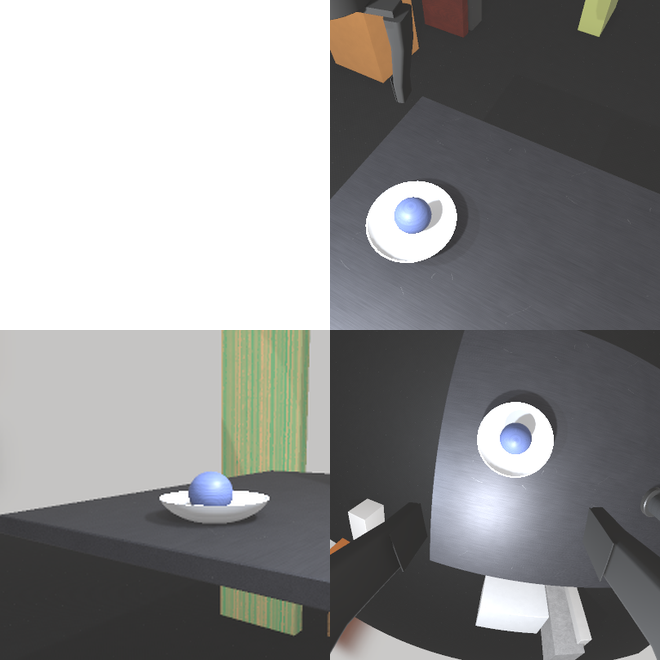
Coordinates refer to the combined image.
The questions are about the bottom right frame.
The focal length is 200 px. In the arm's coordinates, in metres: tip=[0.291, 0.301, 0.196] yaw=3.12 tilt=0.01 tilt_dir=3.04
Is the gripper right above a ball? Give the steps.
Ball: pixel (515, 438)
Going straight down, the gripper lands at: (513, 444)
Error right in the picture ≈ 0.005 m
Error up in the picture ≈ 0.012 m
Picture right, in the arm's axes = (cos(yaw), sin(yaw)) = (cos(3.12), sin(3.12)) = (-1.000, 0.022)
Picture up, in the arm's axes = (-sin(yaw), cos(yaw)) = (-0.022, -1.000)
Move = error right × picture right + error up × picture up = 0.005 × (-1.000, 0.022) + 0.012 × (-0.022, -1.000) = (-0.005, -0.012) m
New position = tip + move = (0.291, 0.301) + (-0.005, -0.012) = (0.286, 0.289) m
Distance to move = √((-0.005)² + (-0.012)²) = 0.013 m
Lined up (within 0.02 m)? 0.013 < 0.02, so yes
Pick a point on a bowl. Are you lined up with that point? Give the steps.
Bowl: pixel (509, 460)
Going straight down, the gripper lands at: (513, 444)
Error right in the picture ≈ -0.010 m
Error up in the picture ≈ -0.048 m
Picture right, in the arm's axes = (cos(yaw), sin(yaw)) = (cos(3.12), sin(3.12)) = (-1.000, 0.022)
Picture up, in the arm's axes = (-sin(yaw), cos(yaw)) = (-0.022, -1.000)
Move = error right × picture right + error up × picture up = -0.010 × (-1.000, 0.022) + (-0.048) × (-0.022, -1.000) = (0.011, 0.048) m
New position = tip + move = (0.291, 0.301) + (0.011, 0.048) = (0.302, 0.349) m
Distance to move = √(0.011² + 0.048²) = 0.049 m
Lined up (within 0.02 m)? 0.049 ≥ 0.02, so no
